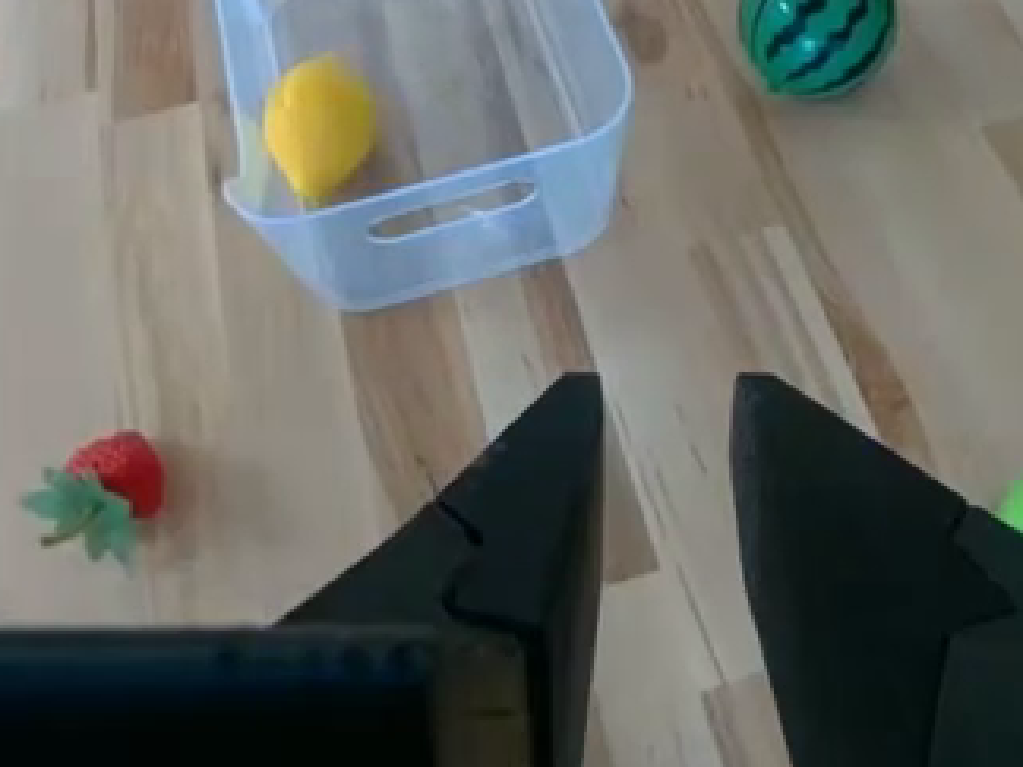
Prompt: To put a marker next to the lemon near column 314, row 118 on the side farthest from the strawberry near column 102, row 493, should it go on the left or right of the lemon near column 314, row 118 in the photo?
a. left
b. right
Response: b.

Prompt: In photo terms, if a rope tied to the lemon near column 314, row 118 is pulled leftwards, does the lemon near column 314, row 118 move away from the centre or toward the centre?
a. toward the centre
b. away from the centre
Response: b.

